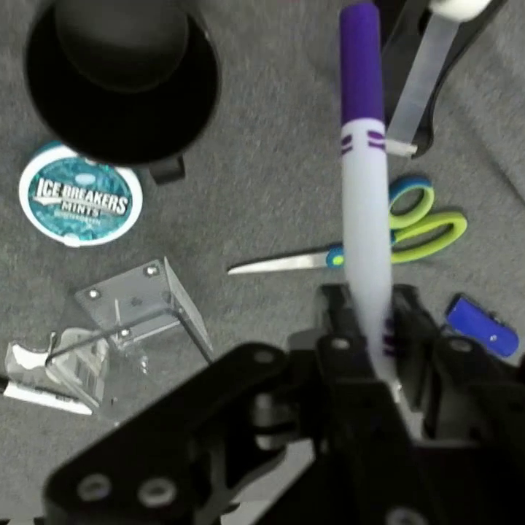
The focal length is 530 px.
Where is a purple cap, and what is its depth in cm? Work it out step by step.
Pixel: (356, 106)
Edges: (340, 63), (381, 61)
Span in the image = sqrt((381 - 340)^2 + (63 - 61)^2) = 41 px
Real span: about 1.4 cm
Depth = focal length * real span / span in the image = 530 * 1.4 / 41 = 18.1 cm
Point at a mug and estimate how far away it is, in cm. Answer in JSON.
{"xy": [119, 53], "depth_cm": 30.6}
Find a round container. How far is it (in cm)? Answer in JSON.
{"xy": [81, 197], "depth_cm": 35.8}
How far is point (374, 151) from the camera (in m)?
0.17
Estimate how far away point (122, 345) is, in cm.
46.8
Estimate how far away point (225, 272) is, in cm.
45.0
